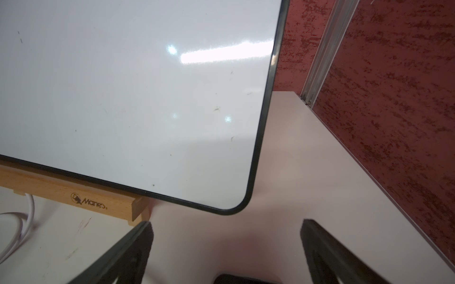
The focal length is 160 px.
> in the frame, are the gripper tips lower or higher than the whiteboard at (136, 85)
Lower.
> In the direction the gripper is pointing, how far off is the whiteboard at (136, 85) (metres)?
0.074 m.
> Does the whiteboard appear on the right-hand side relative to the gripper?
No.
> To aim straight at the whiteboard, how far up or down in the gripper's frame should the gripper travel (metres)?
Up by 0.066 m.
